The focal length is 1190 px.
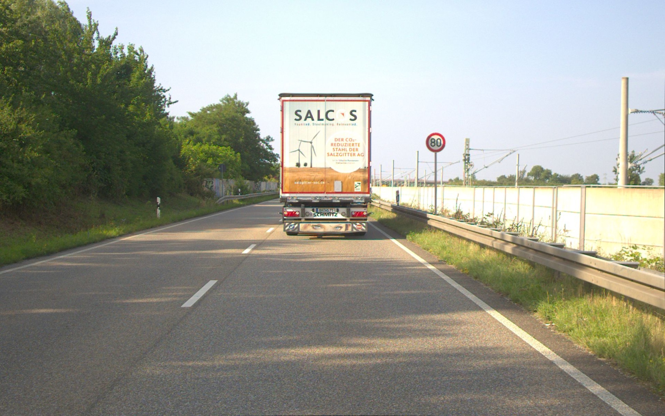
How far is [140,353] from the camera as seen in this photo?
35.3ft

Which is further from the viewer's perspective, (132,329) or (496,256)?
(496,256)

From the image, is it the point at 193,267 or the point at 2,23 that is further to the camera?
the point at 2,23

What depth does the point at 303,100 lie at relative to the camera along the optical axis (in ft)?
105

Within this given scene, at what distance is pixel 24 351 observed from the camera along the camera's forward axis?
35.5 ft

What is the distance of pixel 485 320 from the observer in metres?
13.9

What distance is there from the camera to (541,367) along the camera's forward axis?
33.5 feet

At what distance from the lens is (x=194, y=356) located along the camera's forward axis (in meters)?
10.6

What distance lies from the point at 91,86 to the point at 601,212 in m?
23.1

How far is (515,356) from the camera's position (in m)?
10.9

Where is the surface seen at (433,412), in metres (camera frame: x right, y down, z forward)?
(0.72, 1.43, 8.21)

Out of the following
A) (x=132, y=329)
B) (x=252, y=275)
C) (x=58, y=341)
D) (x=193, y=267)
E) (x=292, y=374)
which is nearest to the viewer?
(x=292, y=374)

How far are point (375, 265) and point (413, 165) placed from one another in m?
9.27

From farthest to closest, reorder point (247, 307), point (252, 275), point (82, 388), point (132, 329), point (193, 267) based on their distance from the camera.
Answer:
point (193, 267)
point (252, 275)
point (247, 307)
point (132, 329)
point (82, 388)

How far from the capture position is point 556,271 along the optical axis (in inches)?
626

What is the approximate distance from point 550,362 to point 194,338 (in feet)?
11.7

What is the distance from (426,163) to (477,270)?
578 inches

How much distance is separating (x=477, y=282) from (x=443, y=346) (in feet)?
25.4

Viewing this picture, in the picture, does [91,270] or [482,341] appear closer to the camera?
[482,341]

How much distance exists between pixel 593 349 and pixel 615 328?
1.15 m

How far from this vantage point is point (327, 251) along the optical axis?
2841 centimetres

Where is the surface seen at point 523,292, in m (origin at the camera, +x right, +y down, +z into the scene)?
(2.62, 1.19, 16.13)

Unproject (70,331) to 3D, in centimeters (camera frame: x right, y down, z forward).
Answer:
(-269, 131, 1231)
